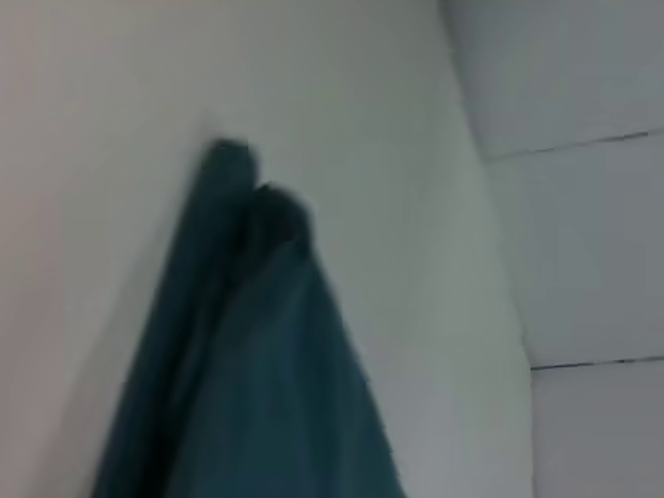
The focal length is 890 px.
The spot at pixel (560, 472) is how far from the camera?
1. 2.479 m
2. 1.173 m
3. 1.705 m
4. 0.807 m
2

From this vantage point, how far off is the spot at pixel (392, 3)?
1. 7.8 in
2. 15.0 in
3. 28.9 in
3

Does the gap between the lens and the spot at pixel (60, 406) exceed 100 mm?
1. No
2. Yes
2

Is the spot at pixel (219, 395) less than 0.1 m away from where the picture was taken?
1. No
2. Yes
1

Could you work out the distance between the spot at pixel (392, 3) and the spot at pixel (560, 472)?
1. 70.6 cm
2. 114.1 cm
1

